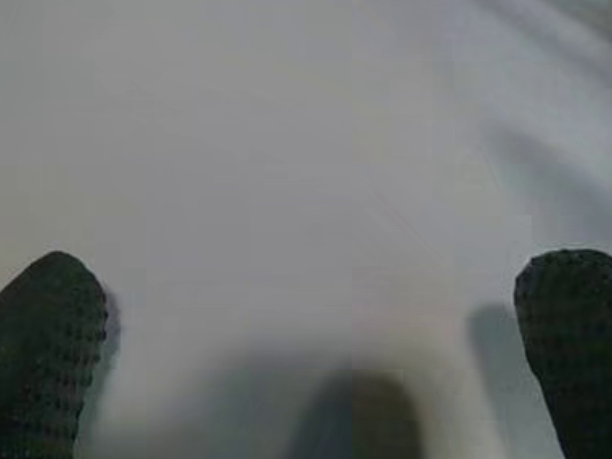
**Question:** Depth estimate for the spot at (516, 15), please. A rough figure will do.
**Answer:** 21 cm

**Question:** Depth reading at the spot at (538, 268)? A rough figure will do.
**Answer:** 10 cm

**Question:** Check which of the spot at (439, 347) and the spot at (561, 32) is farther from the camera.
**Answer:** the spot at (561, 32)

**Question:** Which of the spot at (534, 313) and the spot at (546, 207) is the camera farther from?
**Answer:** the spot at (546, 207)

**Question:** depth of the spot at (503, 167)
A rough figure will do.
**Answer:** 16 cm

